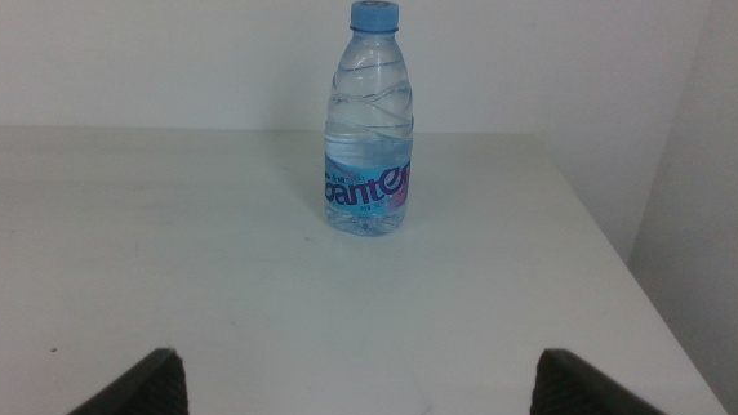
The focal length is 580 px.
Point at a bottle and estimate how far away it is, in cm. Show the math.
Location: (370, 121)
Edge pixels: (327, 118), (412, 118)
Size in the image = 412 − 327 = 85 px
True size ≈ 6.2 cm
Depth = focal length × true size ÷ size in the image = 580 × 6.2 ÷ 85 = 42.3 cm
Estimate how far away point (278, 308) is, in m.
0.38
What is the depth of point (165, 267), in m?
0.42
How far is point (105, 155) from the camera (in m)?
0.59
